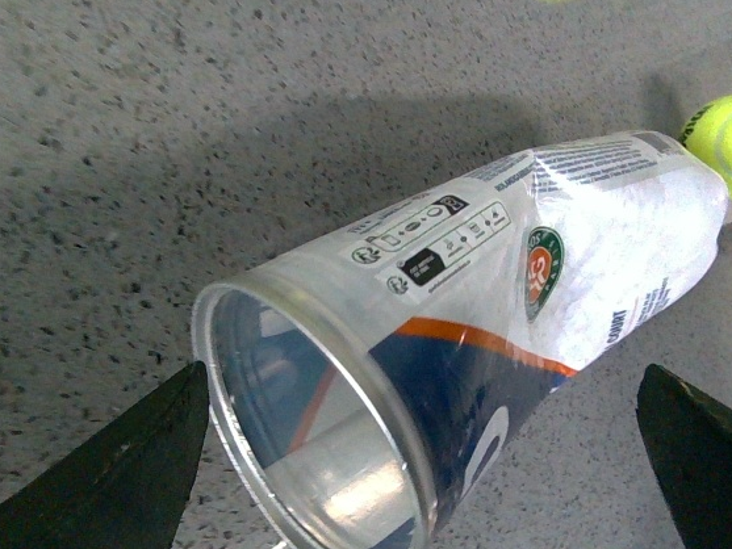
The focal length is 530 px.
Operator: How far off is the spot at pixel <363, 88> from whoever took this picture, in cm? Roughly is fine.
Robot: The depth is 19 cm.
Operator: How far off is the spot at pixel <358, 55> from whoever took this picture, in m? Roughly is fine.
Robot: About 0.19 m.
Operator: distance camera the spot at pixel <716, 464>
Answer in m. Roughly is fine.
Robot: Looks like 0.08 m.
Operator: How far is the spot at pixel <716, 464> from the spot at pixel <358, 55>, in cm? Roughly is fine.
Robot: They're about 17 cm apart.
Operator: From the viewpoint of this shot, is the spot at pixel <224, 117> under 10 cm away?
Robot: nope
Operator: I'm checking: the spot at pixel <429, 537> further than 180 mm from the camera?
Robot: nope
